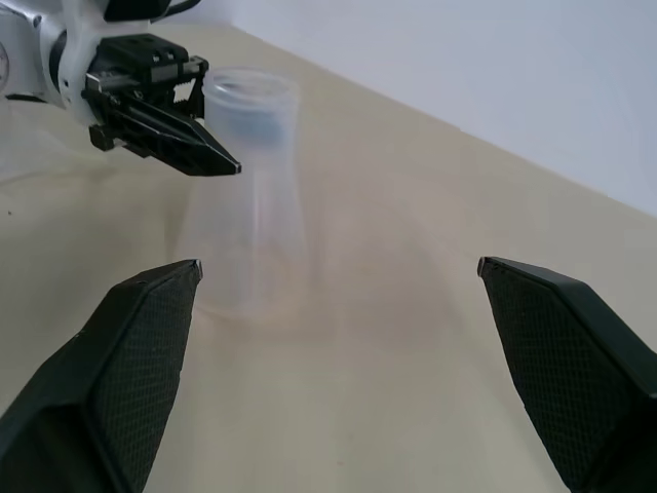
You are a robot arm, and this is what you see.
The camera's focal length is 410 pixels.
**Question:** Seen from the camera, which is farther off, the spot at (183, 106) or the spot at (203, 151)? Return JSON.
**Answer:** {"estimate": "spot at (183, 106)"}

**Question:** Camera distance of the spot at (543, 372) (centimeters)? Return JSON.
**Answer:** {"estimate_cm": 7.3}

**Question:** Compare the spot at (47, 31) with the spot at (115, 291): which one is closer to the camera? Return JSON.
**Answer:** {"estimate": "spot at (115, 291)"}

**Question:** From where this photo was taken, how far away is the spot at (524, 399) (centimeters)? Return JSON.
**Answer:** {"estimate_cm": 8.0}

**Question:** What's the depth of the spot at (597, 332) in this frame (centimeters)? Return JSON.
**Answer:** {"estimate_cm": 6.3}

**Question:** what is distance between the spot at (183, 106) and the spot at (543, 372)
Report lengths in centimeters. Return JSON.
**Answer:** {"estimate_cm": 24.1}

